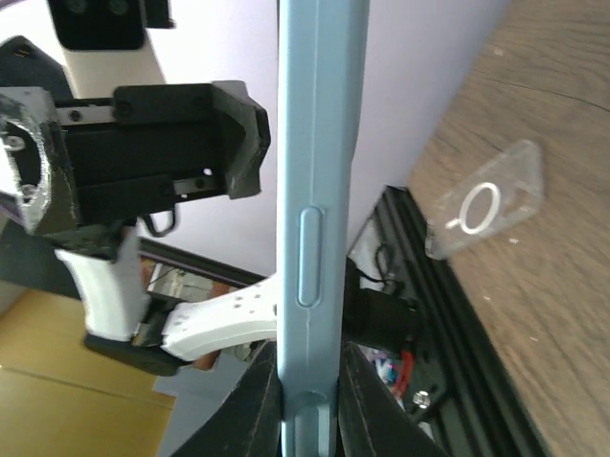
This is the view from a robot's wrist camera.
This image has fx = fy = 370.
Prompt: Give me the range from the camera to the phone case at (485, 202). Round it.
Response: Approximately 37 centimeters

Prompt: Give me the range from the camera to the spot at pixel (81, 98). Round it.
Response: Approximately 21 centimeters

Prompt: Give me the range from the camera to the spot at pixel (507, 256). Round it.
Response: Approximately 32 centimeters

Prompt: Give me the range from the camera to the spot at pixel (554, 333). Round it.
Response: Approximately 25 centimeters

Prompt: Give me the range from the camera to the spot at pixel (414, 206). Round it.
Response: Approximately 53 centimeters

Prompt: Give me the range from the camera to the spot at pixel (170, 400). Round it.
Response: Approximately 326 centimeters

